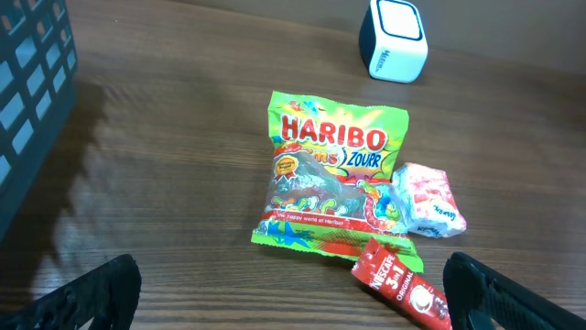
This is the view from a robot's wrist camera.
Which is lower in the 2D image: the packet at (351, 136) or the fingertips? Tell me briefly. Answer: The fingertips are lower in the 2D image.
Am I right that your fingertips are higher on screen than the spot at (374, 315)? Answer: Yes.
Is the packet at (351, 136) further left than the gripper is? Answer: No.
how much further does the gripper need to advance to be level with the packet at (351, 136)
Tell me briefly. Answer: Roughly 20.3 centimeters ahead of the tips.
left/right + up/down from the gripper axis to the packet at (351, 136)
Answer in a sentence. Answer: Shift 5.6 centimeters to the right and 3.0 centimeters down.
